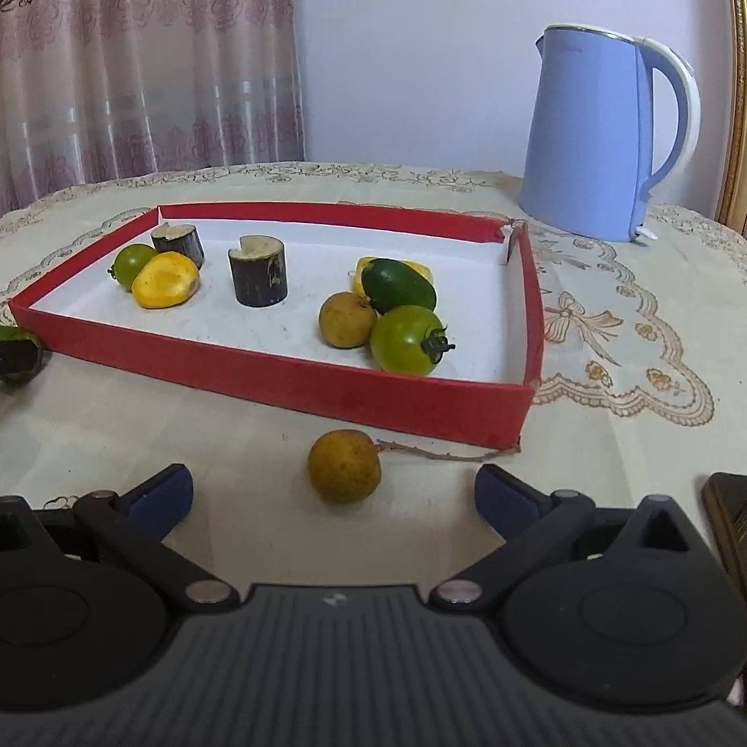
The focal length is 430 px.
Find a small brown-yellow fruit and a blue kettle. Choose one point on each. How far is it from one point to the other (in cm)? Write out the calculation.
Small brown-yellow fruit: pixel (343, 474), depth ≈ 14.1 cm
Blue kettle: pixel (600, 133), depth ≈ 32.3 cm
Offset in the image plane ≈ 37.8 cm
Depth offset = 32.3 − 14.1 = 18.2 cm
Total distance = √(offset in the image plane² + depth offset²) = √(37.8² + 18.2²) = 42.0 cm
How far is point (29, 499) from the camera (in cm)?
14.6
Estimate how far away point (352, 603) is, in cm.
5.4
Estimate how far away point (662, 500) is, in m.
0.07
